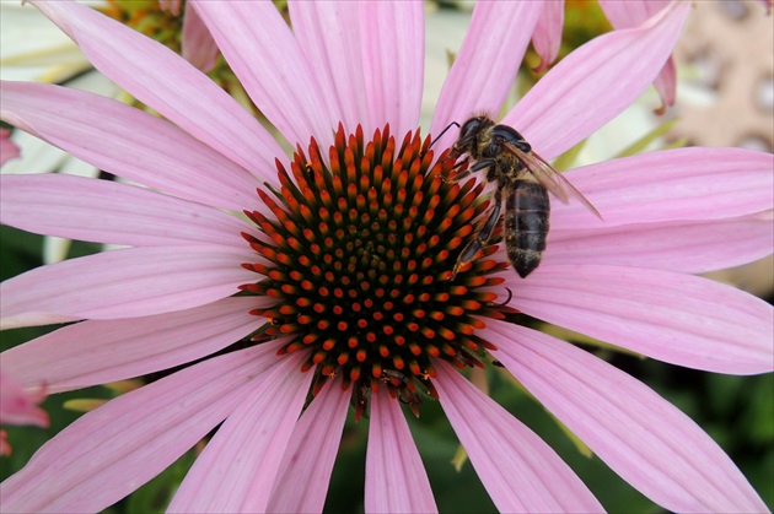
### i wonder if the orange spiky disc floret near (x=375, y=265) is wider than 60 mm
no

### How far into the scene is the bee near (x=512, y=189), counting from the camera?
12.6 cm

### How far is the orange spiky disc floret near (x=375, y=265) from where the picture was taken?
12.9 cm

